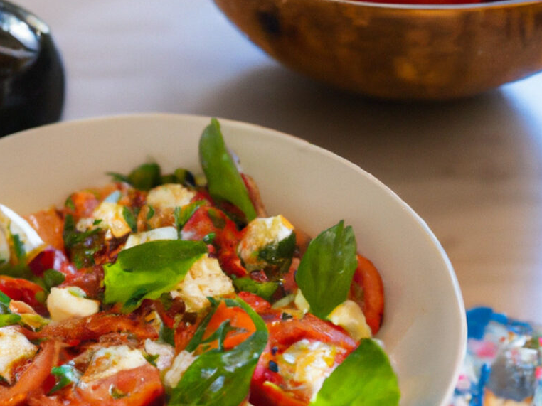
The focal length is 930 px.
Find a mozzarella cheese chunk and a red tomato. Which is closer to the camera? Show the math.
Mozzarella cheese chunk: at (112, 362), depth ≈ 33.4 cm
Red tomato: at (368, 292), depth ≈ 36.8 cm
Compare the depths: 33.4 < 36.8
Closer: mozzarella cheese chunk
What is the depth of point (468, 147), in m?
0.499
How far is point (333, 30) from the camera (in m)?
0.432
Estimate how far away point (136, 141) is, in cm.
43.0
